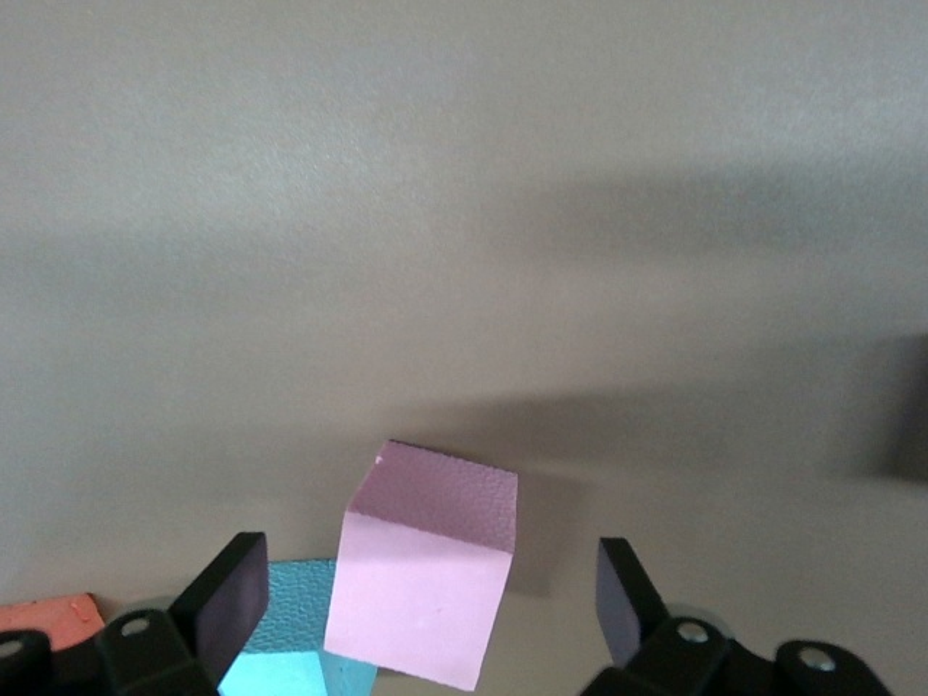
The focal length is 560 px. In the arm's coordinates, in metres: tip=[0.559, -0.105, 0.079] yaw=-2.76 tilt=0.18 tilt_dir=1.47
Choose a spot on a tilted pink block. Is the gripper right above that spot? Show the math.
Tilted pink block: pixel (428, 580)
Spot straight below the gripper: (460, 450)
Offset right in the image ≈ -0.007 m
Offset up in the image ≈ -0.024 m
Image right, in the arm's axes = (cos(yaw), sin(yaw)) = (cos(-2.76), sin(-2.76)) = (-0.928, -0.372)
Image up, in the arm's axes = (-sin(yaw), cos(yaw)) = (0.372, -0.928)
Move = offset right × image right + offset up × image up = -0.007 × (-0.928, -0.372) + (-0.024) × (0.372, -0.928) = (-0.002, 0.025) m
Goal = tip + move = (0.559, -0.105) + (-0.002, 0.025) = (0.557, -0.080) m
Distance to move = √((-0.002)² + 0.025²) = 0.025 m
Lined up (within 0.02 m)? 0.025 ≥ 0.02, so no
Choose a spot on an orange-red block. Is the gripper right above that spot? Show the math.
Orange-red block: pixel (51, 616)
Spot straight below the gripper: (460, 450)
Offset right in the image ≈ -0.202 m
Offset up in the image ≈ -0.086 m
Image right, in the arm's axes = (cos(yaw), sin(yaw)) = (cos(-2.76), sin(-2.76)) = (-0.928, -0.372)
Image up, in the arm's axes = (-sin(yaw), cos(yaw)) = (0.372, -0.928)
Move = offset right × image right + offset up × image up = -0.202 × (-0.928, -0.372) + (-0.086) × (0.372, -0.928) = (0.155, 0.155) m
Goal = tip + move = (0.559, -0.105) + (0.155, 0.155) = (0.714, 0.050) m
Distance to move = √(0.155² + 0.155²) = 0.219 m
Lined up (within 0.02 m)? 0.219 ≥ 0.02, so no
